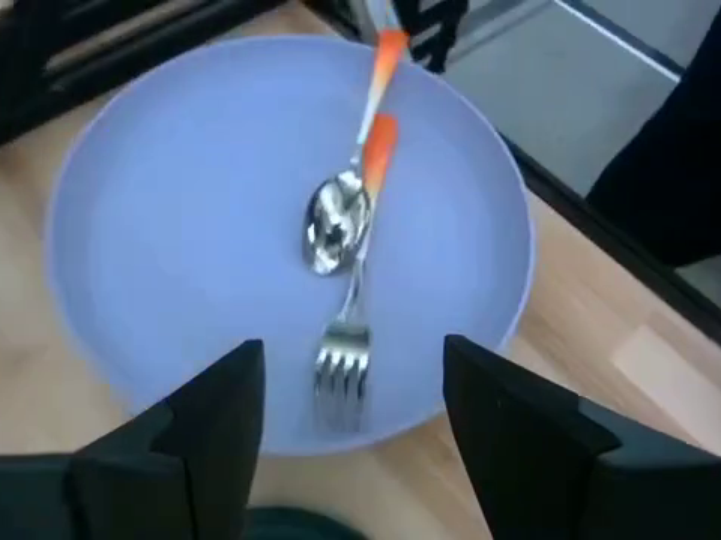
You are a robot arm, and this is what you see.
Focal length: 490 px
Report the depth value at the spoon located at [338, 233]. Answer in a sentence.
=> The distance between the lens and the spoon located at [338, 233] is 25.7 centimetres.
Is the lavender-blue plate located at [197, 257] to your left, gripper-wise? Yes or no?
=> Yes.
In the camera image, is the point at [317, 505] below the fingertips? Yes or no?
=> Yes.
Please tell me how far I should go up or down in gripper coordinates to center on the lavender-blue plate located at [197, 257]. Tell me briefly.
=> Shift 2.5 centimetres down.
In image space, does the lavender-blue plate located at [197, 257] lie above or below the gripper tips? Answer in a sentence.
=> The lavender-blue plate located at [197, 257] appears above the gripper tips in the frame.
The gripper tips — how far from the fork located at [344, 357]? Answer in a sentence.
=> The Euclidean distance from the gripper fingertips to the fork located at [344, 357] is 12.6 centimetres.
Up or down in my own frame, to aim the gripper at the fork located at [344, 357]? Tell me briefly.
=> You'd move down.
